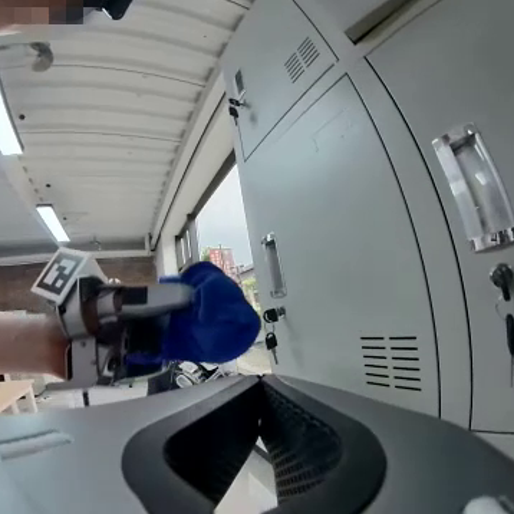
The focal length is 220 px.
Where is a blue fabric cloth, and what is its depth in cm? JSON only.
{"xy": [218, 328], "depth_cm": 20.4}
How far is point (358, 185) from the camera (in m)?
0.227
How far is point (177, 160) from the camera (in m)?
2.243
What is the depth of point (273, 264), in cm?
37.1
